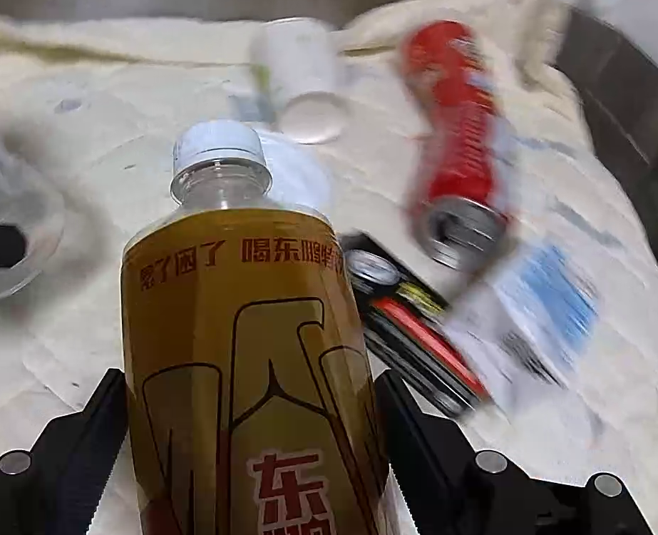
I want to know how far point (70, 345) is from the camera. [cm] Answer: Roughly 18.8 centimeters from the viewpoint.
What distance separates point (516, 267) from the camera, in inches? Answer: Estimated at 8.2 inches.
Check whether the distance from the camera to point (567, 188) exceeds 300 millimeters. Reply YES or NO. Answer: YES
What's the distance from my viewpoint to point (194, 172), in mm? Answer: About 121 millimeters.
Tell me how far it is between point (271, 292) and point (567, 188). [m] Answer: Best guess: 0.373 meters.
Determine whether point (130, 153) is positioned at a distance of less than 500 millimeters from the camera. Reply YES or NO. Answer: YES
